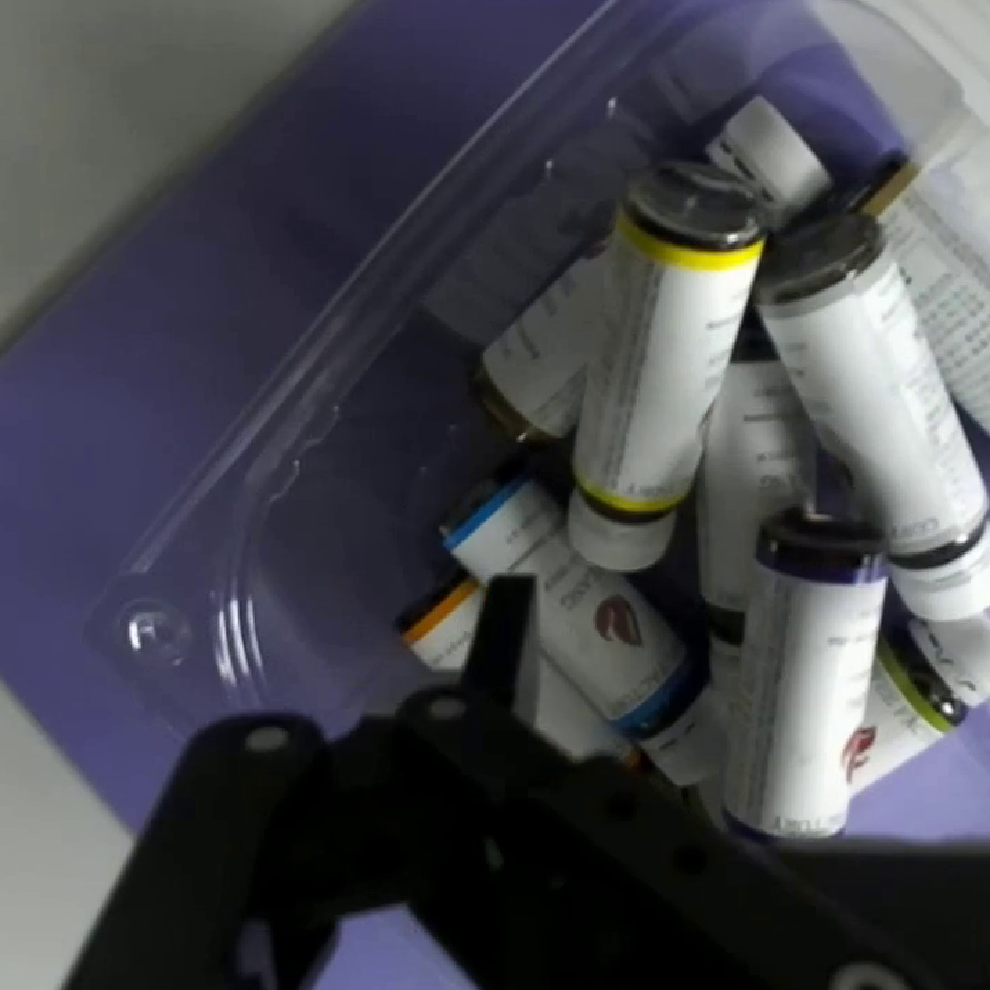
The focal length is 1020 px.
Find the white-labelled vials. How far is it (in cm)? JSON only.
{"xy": [661, 374], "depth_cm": 16.9}
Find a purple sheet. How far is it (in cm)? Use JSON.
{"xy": [76, 414], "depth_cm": 24.4}
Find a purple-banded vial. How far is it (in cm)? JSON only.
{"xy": [806, 694], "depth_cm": 17.9}
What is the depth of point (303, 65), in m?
0.21
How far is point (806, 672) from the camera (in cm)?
17.8
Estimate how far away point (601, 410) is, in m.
0.18
